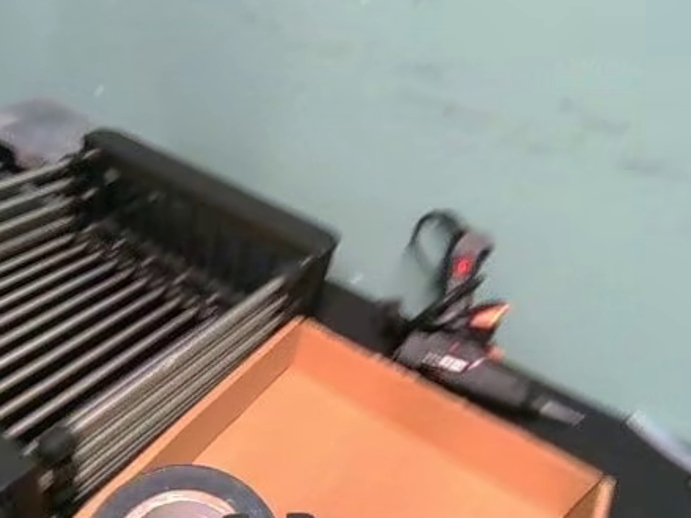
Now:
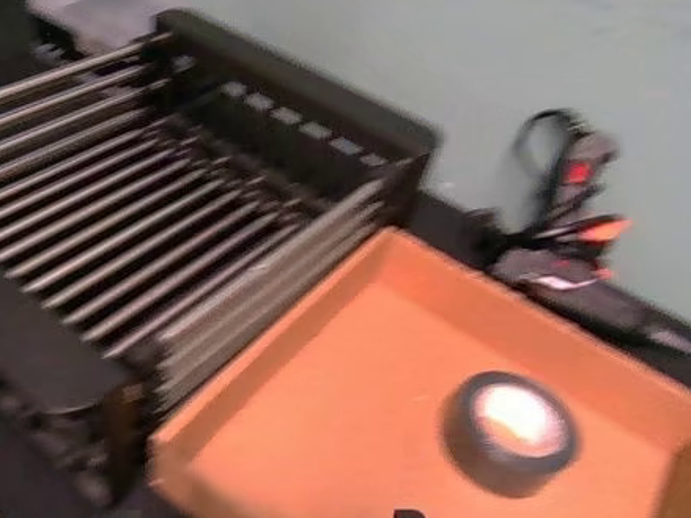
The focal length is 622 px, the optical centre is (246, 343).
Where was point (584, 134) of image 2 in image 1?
[465, 232]
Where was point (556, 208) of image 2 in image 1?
[447, 297]
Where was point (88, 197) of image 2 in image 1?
[21, 298]
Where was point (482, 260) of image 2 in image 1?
[389, 345]
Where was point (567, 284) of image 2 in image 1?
[462, 363]
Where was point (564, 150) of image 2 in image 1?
[450, 246]
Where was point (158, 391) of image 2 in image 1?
[77, 479]
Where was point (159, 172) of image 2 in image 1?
[88, 273]
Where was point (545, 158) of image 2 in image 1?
[435, 253]
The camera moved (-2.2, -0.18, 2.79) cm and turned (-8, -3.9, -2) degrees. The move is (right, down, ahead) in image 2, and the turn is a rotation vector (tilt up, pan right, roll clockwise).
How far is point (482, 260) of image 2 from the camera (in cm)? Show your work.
In image 1: (389, 345)
Lens distortion: small
Corrected for the turn = (389, 345) rotated by (8, 3.9, 2) degrees = (437, 263)
Parallax in x = 437 - 482 = -45 px
Pixels from centre = 437 - 246 = 191 px
Depth = (focal length * move right - pixels from centre * move ahead) / parallax = (622 * (-2.2) - 191 * 2.79) / (-45) = (-1368.4 - 532.89) / (-45) = -1901.29 / (-45) = 42.3 cm
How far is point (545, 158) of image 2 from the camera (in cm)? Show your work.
In image 1: (435, 253)
Lens distortion: small
Corrected for the turn = (435, 253) rotated by (8, 3.9, 2) degrees = (494, 166)
Parallax in x = 494 - 545 = -51 px
Pixels from centre = 494 - 246 = 248 px
Depth = (focal length * move right - pixels from centre * move ahead) / parallax = (622 * (-2.2) - 248 * 2.79) / (-51) = (-1368.4 - 691.92) / (-51) = -2060.32 / (-51) = 40.4 cm
